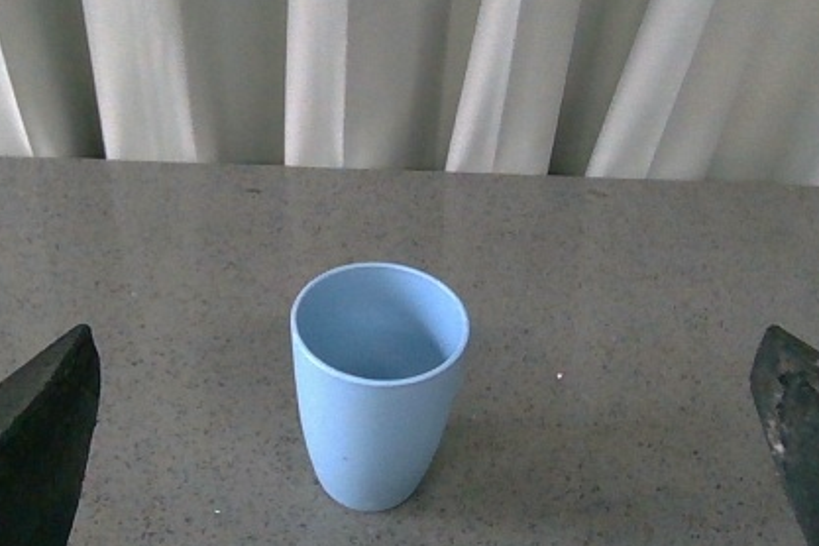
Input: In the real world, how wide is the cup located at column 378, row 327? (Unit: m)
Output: Best guess: 0.070 meters.
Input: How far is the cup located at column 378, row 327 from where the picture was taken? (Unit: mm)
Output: Estimated at 395 millimeters.
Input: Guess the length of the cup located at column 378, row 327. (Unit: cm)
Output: About 11.8 centimeters, I think.
